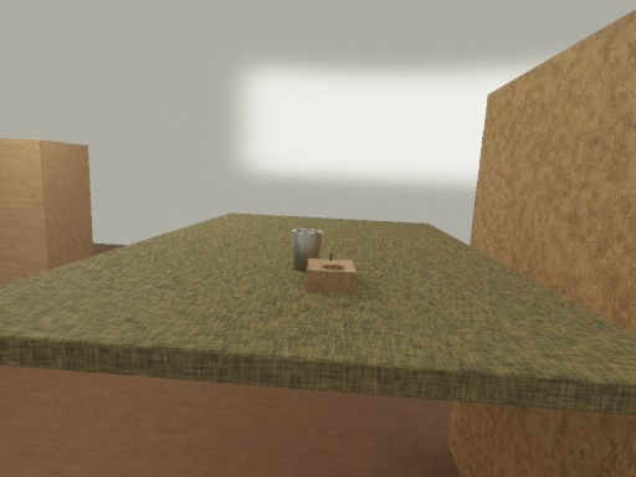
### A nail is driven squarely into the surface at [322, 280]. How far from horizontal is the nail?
0 degrees

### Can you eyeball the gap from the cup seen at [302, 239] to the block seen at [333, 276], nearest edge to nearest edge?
0.02 metres

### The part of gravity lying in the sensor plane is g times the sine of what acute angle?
81 degrees

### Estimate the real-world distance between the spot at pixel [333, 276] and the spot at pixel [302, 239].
0.11 metres

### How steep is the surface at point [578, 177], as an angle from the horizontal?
90 degrees

